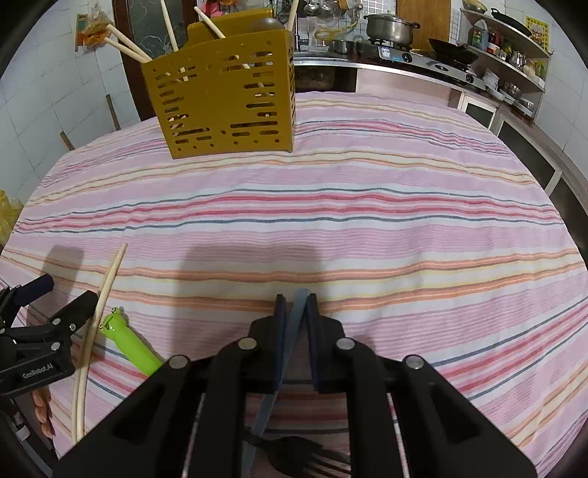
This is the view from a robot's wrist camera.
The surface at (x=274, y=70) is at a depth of 159 millimetres.
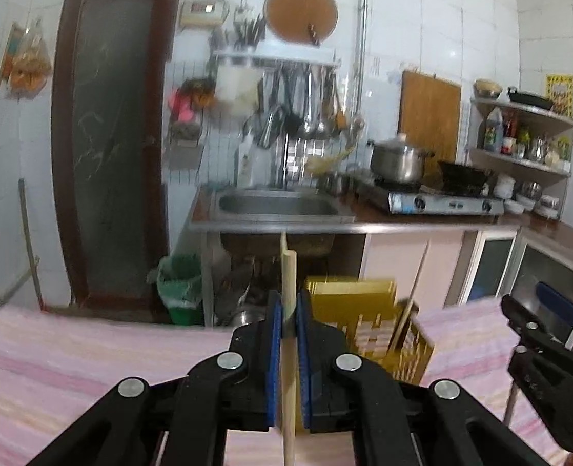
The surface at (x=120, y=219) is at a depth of 1497 millimetres.
